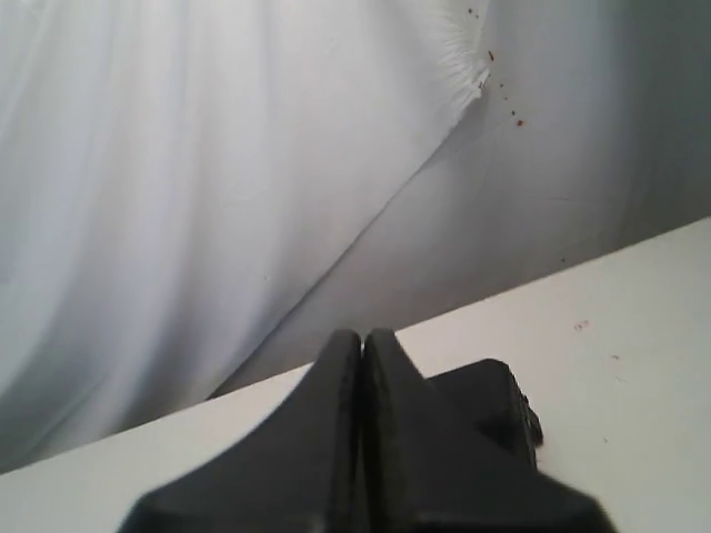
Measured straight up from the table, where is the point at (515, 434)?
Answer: Roughly 0.039 m.
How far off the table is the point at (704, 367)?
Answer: Roughly 0.000 m.
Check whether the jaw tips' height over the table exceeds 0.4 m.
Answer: No.
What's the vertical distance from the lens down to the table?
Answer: Roughly 0.314 m.
